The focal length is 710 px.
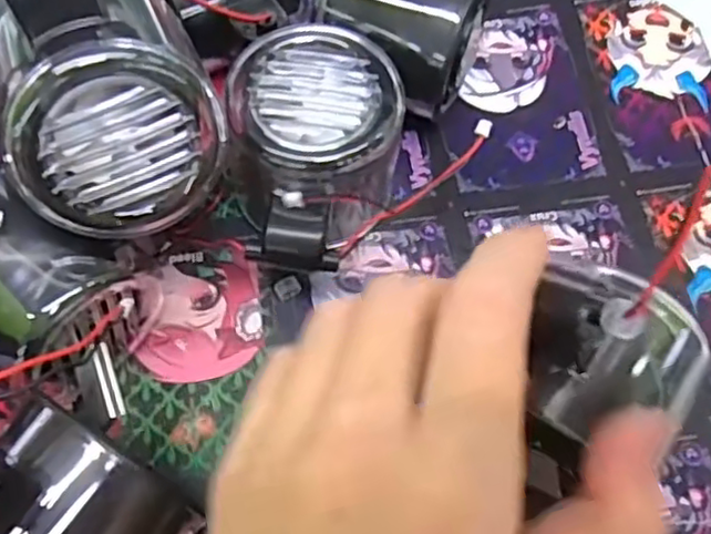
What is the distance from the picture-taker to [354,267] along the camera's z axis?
0.840 feet

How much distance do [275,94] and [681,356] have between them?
0.142 metres

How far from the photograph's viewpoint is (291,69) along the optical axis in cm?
22.7

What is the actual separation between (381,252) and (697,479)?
0.410ft

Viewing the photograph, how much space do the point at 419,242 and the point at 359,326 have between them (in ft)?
0.370

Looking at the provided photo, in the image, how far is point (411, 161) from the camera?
27.6 centimetres

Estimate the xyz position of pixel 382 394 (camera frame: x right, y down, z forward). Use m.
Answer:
(0.005, 0.025, 0.139)

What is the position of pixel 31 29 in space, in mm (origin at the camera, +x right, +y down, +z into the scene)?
(-79, -58, 172)

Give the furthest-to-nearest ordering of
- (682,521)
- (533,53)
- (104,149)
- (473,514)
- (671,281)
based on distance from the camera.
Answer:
(533,53), (671,281), (682,521), (104,149), (473,514)

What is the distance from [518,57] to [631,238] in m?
0.091

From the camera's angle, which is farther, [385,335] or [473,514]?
[385,335]

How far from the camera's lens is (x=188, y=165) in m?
0.195

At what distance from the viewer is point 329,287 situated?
0.252m

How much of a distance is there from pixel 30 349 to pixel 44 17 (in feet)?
0.285

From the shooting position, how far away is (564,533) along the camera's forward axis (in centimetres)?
14.4

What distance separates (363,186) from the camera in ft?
0.867

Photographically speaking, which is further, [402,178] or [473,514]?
[402,178]

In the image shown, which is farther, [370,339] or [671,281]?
[671,281]

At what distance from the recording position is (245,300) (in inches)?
9.71

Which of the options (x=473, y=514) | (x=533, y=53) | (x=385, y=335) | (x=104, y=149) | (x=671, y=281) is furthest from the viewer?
(x=533, y=53)

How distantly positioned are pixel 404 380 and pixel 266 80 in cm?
12.4

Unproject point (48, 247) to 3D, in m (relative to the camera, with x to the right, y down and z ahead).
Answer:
(-0.090, -0.006, 0.205)

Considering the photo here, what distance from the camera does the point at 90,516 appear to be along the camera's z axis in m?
0.183
